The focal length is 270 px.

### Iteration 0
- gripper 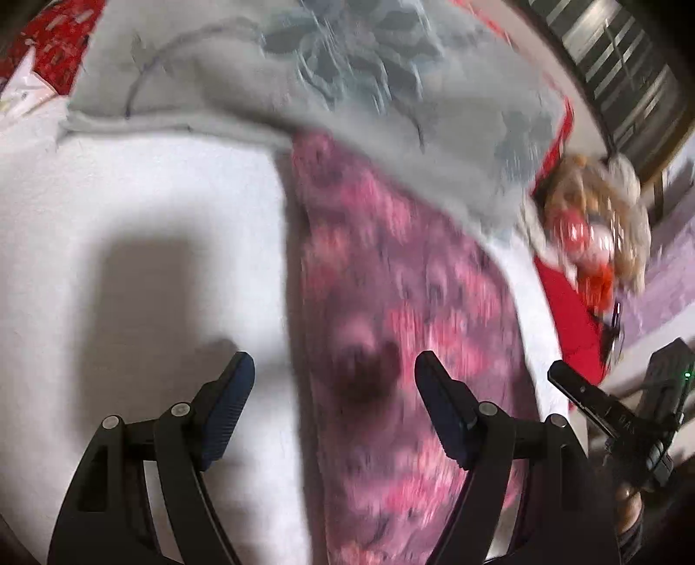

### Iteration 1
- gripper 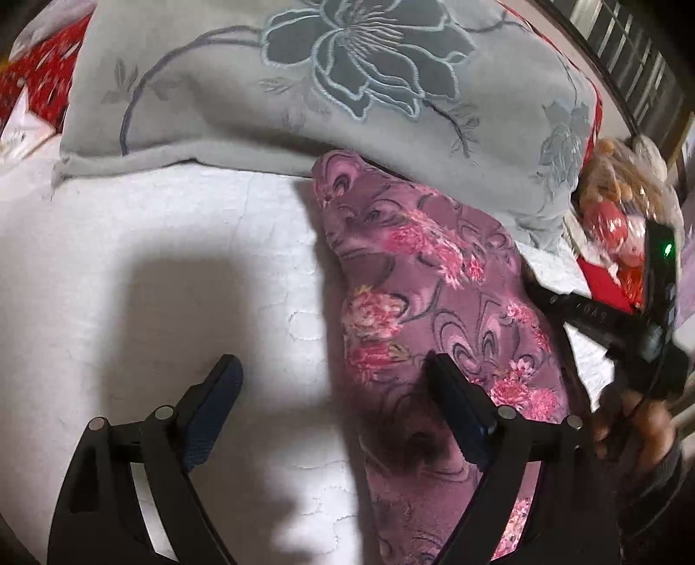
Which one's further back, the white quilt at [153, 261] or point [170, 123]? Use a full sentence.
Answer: Given the white quilt at [153, 261] and point [170, 123], the farther one from the lens is point [170, 123].
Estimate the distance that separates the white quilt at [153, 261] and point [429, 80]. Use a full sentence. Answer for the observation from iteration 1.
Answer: Between the white quilt at [153, 261] and point [429, 80], the distance is 25.9 cm.
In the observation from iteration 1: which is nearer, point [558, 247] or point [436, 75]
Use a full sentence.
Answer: In the comparison between point [558, 247] and point [436, 75], the closer to the camera is point [436, 75].
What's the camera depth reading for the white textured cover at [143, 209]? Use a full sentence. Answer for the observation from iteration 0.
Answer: Measured from the camera, the white textured cover at [143, 209] is 16.0 cm away.
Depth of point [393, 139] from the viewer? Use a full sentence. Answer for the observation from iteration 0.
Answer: The depth of point [393, 139] is 26.2 cm.
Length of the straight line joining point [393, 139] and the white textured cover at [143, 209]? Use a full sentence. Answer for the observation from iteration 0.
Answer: The 3D distance between point [393, 139] and the white textured cover at [143, 209] comes to 25.5 cm.
